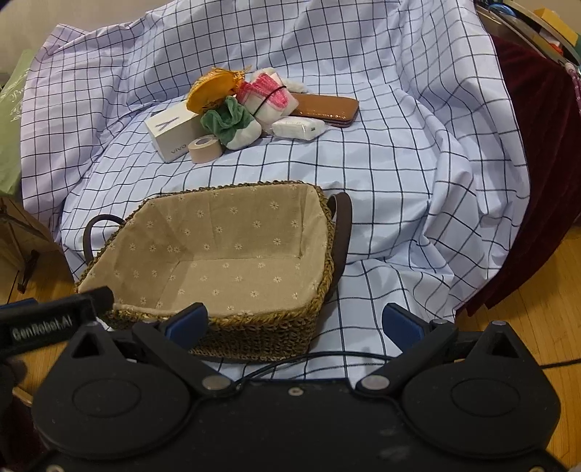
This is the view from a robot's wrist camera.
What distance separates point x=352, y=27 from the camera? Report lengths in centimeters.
42.5 centimeters
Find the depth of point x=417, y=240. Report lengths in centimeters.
31.1 centimeters
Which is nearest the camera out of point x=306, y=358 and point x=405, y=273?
Point x=306, y=358
